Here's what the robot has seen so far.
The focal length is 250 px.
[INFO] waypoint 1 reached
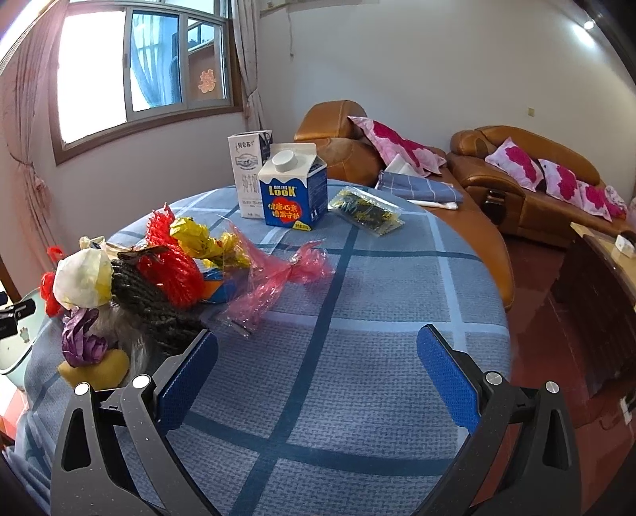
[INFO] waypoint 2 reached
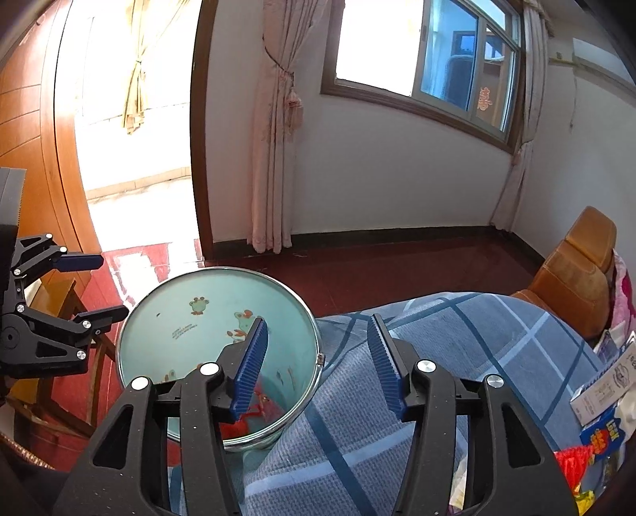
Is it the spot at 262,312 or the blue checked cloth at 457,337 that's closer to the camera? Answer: The blue checked cloth at 457,337
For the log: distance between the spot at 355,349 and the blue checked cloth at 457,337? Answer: 12.2 centimeters
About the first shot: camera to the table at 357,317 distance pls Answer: 18.9 centimeters
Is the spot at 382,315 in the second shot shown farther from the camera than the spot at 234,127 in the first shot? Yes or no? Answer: No
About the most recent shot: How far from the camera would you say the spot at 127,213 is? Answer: 167.9 centimeters
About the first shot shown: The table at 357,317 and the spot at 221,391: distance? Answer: 11.7 centimeters
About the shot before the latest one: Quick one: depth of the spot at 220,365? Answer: 15.6 centimeters
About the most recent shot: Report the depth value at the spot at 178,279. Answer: 27.8 centimeters
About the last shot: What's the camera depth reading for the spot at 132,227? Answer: 149.1 centimeters
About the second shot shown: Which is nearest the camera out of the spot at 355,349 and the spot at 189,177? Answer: The spot at 355,349
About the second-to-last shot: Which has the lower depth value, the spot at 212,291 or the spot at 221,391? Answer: The spot at 221,391
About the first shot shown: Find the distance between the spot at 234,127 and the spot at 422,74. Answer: 190.3 centimeters
